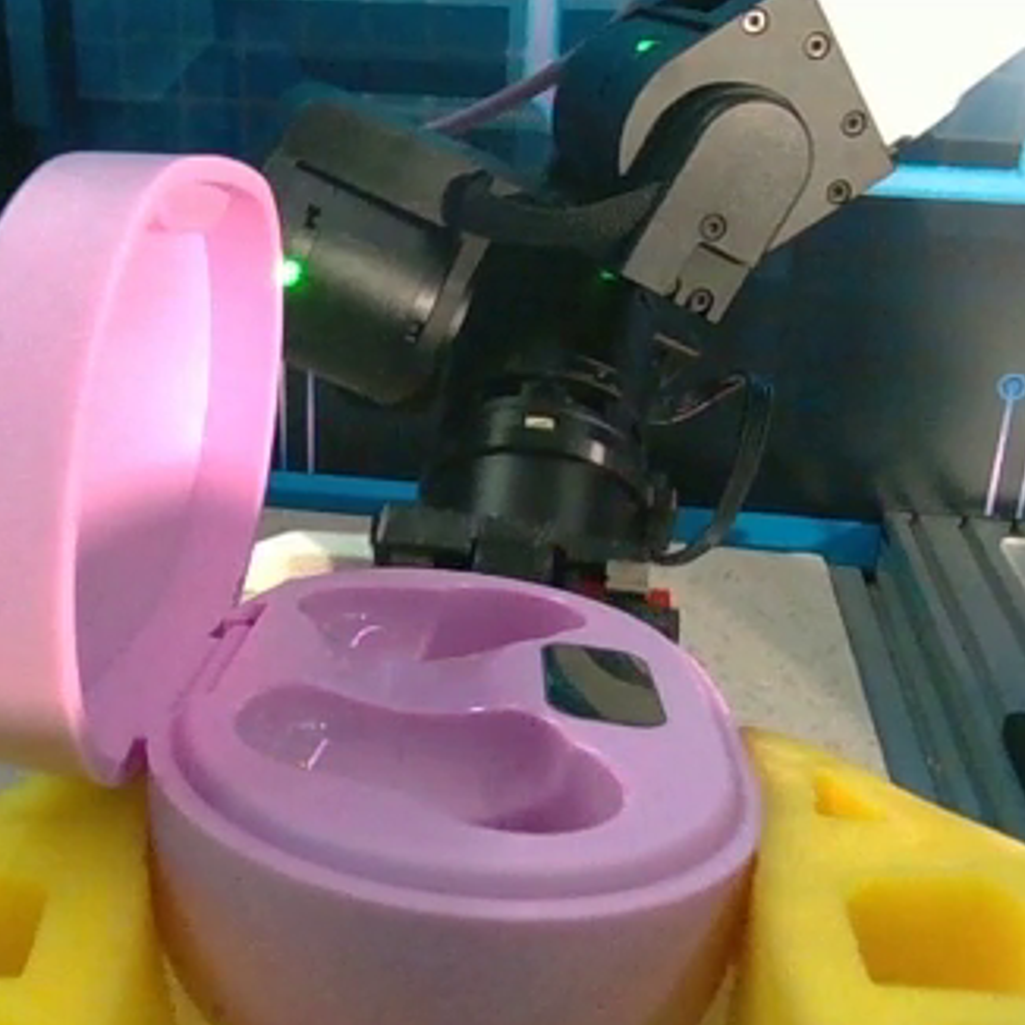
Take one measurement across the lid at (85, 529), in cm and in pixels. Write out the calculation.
Actual size ≈ 3.6 cm
Opposite edges: (46, 768), (148, 157)
Apparent size = √((148 - 46)² + (768 - 157)²) = 619 px
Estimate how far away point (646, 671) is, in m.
0.09
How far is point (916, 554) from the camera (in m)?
0.70
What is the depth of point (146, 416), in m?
0.09
